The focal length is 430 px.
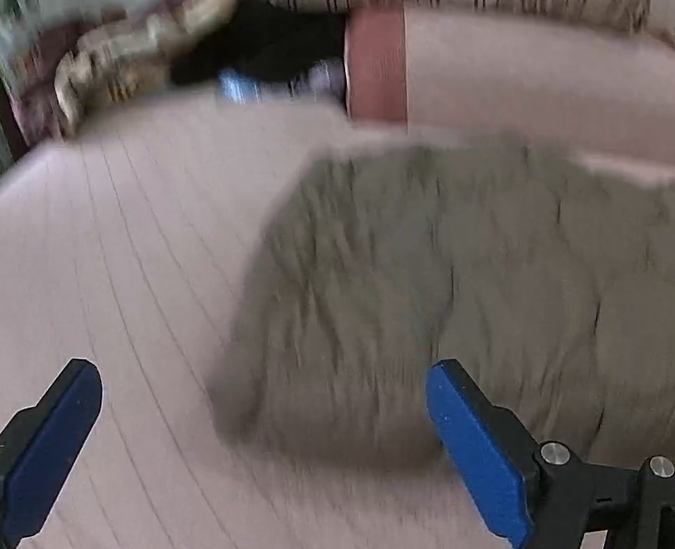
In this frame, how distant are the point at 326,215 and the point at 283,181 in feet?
0.744

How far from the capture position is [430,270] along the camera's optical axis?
0.261 metres

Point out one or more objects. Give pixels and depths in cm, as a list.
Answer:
- pink quilted bed [94, 265]: 38.1 cm
- pink bolster [531, 85]: 61.1 cm
- olive quilted jacket [510, 300]: 24.9 cm

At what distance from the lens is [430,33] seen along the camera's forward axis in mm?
619

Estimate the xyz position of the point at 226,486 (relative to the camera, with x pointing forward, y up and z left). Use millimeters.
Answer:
(235, -133, 63)

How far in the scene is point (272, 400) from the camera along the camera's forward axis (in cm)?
21.2

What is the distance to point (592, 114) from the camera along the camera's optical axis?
61.3 centimetres

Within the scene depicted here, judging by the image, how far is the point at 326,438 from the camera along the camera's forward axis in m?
0.214

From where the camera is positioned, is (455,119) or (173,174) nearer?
(173,174)

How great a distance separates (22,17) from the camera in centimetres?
66.9

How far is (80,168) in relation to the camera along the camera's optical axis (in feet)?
1.766

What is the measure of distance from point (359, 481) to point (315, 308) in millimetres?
113

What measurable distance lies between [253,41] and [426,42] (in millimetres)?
335

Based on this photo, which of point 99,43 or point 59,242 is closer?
point 59,242

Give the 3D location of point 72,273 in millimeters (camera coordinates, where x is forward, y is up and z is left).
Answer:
(370, -3, 264)

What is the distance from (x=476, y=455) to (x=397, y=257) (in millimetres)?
187

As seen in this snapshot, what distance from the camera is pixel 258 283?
269 millimetres

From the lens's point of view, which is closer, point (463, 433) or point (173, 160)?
point (463, 433)
